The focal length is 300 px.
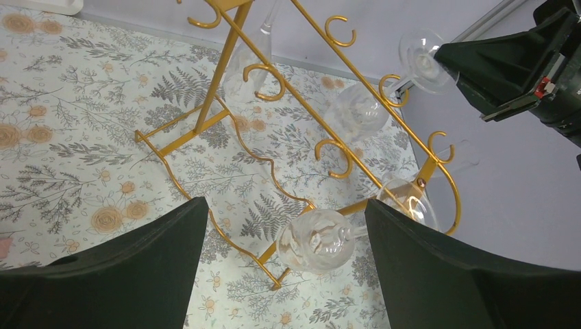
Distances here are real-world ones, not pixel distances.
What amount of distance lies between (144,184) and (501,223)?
2.546 ft

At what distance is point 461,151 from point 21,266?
89.2 cm

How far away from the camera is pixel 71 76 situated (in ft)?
1.57

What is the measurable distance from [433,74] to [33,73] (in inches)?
22.47

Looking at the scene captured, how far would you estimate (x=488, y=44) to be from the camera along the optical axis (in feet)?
0.90

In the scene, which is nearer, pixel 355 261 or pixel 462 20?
pixel 355 261

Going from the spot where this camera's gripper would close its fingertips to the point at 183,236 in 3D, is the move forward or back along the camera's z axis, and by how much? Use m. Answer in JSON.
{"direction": "back", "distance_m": 0.033}

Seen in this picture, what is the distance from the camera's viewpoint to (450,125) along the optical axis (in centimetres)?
81.1

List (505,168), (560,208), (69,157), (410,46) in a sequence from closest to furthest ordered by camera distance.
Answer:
1. (410,46)
2. (69,157)
3. (560,208)
4. (505,168)

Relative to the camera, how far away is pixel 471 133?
0.76m

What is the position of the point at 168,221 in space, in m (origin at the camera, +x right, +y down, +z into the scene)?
(-0.046, 0.020, 0.109)

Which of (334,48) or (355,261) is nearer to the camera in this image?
(334,48)

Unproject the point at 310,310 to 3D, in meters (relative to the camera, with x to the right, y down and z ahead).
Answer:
(0.033, 0.254, 0.520)

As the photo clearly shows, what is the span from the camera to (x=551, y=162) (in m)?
0.61

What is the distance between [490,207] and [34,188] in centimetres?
90.2

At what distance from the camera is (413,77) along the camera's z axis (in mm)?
279

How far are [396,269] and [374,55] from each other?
2.566 ft

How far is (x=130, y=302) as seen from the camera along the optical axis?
7.8 centimetres

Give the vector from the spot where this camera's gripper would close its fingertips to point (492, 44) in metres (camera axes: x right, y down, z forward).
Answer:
(0.190, -0.134, 0.124)

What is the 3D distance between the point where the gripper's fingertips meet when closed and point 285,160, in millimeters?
465

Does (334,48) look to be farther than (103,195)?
No

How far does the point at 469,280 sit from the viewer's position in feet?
0.21

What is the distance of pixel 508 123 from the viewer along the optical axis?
68.3cm

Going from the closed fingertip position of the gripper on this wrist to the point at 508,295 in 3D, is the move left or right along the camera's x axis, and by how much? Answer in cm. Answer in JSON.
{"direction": "right", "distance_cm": 4.2}

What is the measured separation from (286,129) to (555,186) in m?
0.58

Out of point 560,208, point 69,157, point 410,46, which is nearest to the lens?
point 410,46

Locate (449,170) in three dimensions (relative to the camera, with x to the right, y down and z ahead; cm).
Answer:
(42.7, 0.7, 79.1)
